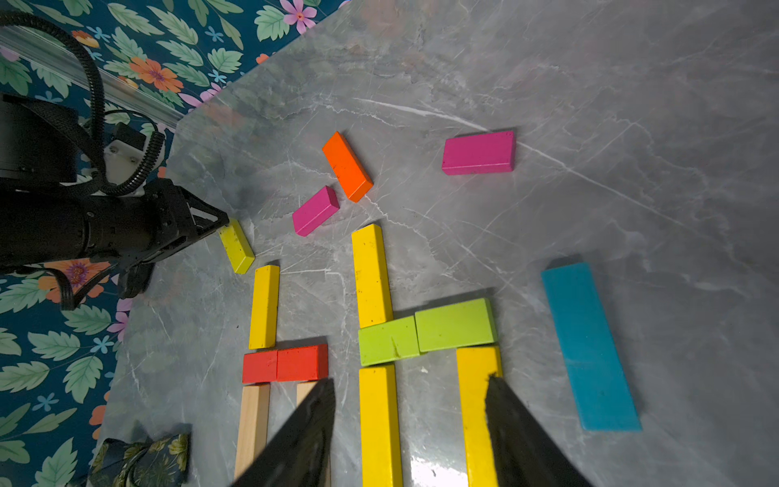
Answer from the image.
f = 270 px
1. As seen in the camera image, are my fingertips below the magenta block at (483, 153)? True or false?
True.
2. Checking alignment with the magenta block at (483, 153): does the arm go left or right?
Right.
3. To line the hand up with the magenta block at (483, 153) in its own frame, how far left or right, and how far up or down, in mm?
69 millimeters to the right, 45 millimeters up.
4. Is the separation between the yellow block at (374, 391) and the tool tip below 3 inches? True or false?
False.
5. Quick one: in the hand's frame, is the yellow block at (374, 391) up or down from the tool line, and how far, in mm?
125 millimeters down.
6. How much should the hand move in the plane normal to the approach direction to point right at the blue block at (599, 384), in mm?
117 millimeters to the right, 56 millimeters down.
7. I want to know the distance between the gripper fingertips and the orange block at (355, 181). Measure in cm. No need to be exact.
24 centimeters.
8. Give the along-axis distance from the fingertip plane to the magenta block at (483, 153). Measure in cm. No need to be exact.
18 centimeters.
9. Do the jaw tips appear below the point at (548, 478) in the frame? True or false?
False.
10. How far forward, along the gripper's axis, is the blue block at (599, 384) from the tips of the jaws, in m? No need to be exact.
0.05 meters.
